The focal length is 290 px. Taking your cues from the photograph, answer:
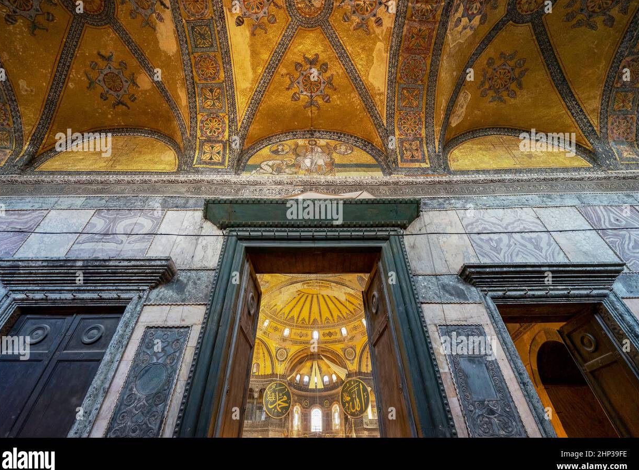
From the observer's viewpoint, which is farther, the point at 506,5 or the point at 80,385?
the point at 506,5

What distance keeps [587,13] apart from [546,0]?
0.82 m

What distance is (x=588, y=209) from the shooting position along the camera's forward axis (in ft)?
14.8

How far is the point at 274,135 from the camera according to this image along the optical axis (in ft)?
19.9

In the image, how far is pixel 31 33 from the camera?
488 centimetres

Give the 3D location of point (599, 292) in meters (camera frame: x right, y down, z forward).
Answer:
(3.38, 0.69, 3.59)

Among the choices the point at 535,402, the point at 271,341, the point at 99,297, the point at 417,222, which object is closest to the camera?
the point at 535,402

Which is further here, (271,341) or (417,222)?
(271,341)

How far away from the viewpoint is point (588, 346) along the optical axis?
3.73 metres

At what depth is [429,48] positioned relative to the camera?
5.29 m

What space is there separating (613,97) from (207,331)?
26.6 feet

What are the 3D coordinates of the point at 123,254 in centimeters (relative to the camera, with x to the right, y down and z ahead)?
(-265, 25, 389)

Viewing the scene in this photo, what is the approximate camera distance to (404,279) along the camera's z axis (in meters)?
3.69

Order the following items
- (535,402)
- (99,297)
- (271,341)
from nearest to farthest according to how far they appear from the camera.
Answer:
1. (535,402)
2. (99,297)
3. (271,341)

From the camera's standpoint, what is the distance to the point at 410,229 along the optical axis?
14.3 ft

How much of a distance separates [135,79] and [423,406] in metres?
6.91

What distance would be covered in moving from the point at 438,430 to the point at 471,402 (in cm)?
48

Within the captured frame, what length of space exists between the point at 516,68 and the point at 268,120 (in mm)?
4895

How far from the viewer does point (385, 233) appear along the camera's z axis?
4.19 metres

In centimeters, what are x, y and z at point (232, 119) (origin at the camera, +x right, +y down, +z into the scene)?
(-169, -222, 559)

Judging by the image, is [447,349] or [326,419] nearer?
[447,349]

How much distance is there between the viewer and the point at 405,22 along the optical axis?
5.08 m

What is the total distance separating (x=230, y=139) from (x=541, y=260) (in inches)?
212
